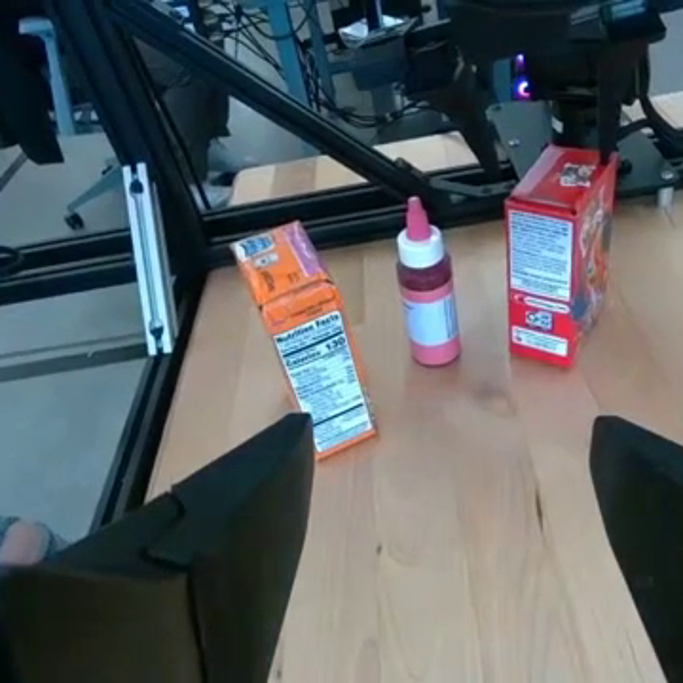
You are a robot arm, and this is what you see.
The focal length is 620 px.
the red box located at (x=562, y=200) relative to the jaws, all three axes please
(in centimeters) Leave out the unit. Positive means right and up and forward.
(7.5, 0.9, 23.8)

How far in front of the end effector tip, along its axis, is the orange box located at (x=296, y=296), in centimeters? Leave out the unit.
19.6

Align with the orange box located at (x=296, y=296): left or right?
left

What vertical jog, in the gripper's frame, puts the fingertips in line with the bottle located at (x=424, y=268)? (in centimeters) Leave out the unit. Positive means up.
-3.6

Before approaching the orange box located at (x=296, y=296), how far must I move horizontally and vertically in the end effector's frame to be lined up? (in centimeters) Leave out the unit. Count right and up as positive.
(-6.2, -3.3)

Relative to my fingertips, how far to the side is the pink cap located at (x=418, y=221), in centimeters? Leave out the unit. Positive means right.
-0.1

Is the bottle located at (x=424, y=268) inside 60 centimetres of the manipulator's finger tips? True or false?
true

